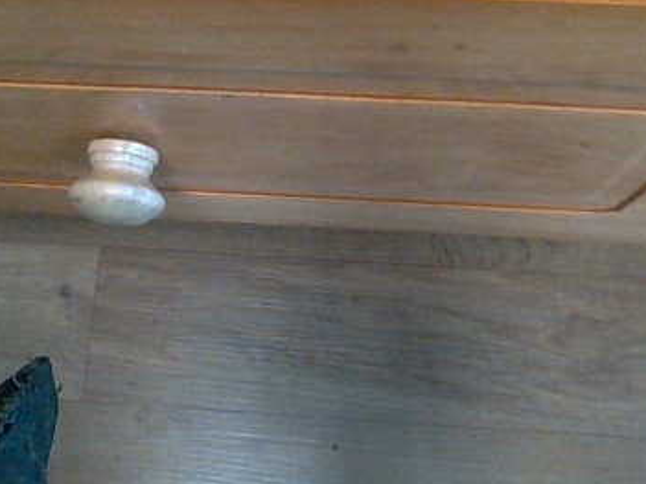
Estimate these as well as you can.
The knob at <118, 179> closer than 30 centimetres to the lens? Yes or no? yes
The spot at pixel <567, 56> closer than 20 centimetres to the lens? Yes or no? yes
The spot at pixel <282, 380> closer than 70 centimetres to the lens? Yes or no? yes
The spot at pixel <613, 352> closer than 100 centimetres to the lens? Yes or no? yes
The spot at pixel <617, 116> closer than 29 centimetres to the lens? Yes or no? yes
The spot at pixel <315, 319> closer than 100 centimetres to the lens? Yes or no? yes
